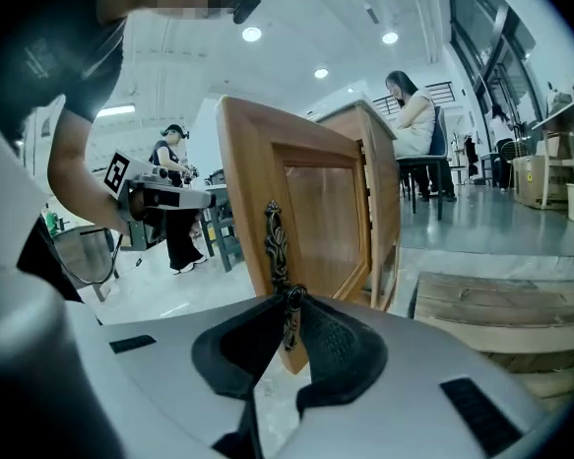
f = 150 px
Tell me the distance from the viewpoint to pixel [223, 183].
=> About 267.1 centimetres.
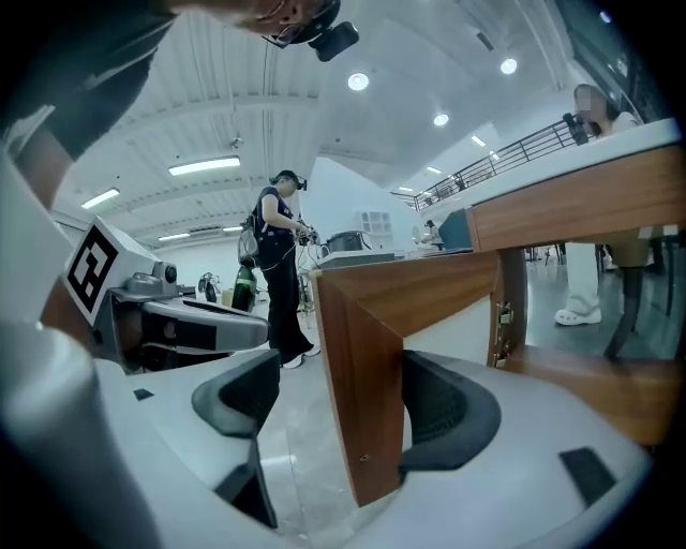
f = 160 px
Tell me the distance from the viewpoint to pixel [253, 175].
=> About 267.2 centimetres.
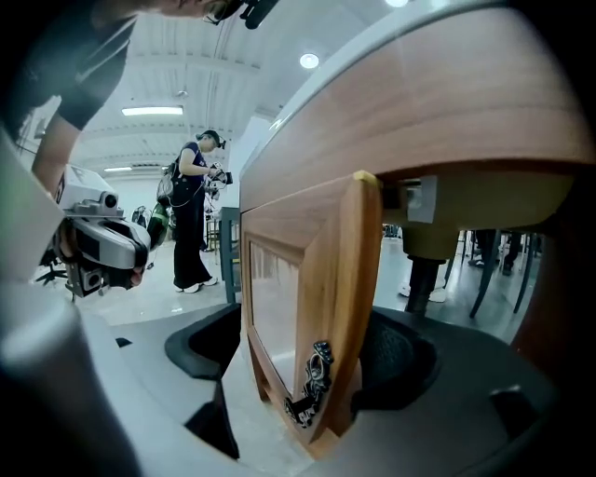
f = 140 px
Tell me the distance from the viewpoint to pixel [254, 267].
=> About 22.3 centimetres.
